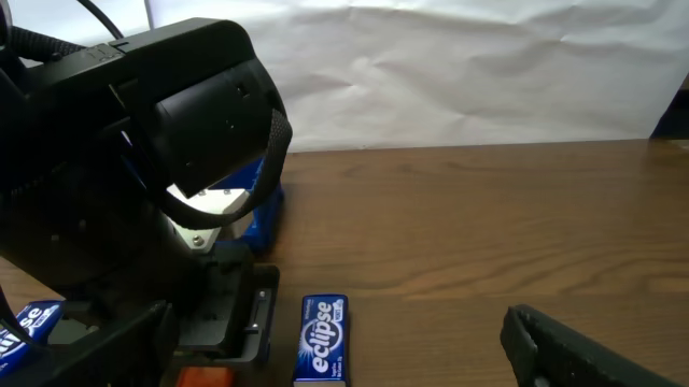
Operator: Is the dark blue mint box at (321,369) on the left or right of the gripper as seen in the photo?
Robot: Left.
Operator: Need depth of the dark blue mint box at (321,369) from the camera. [mm] A rough figure will do.
Robot: 242 millimeters.
Operator: wrist camera: gripper needs up or down to point at the dark blue mint box at (321,369)?
Robot: Down.
